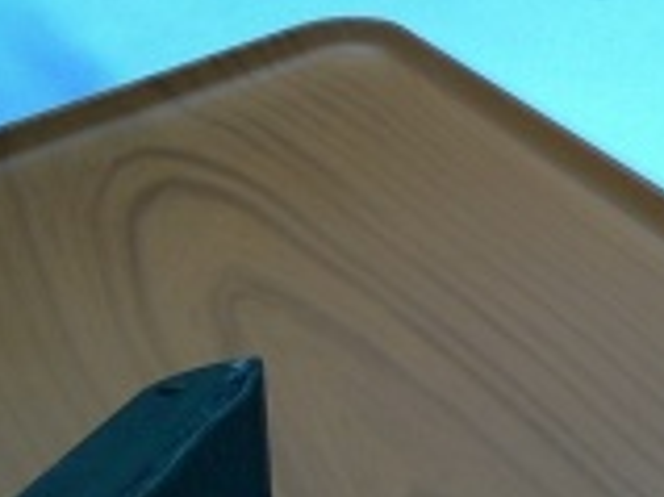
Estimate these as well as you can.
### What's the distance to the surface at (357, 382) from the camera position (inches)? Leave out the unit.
9.7

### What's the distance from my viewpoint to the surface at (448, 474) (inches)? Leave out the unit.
8.4

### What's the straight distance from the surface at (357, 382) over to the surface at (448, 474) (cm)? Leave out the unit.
4.2

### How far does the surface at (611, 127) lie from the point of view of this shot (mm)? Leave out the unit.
326

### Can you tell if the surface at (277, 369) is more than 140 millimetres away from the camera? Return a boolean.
True

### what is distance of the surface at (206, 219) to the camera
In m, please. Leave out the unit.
0.320

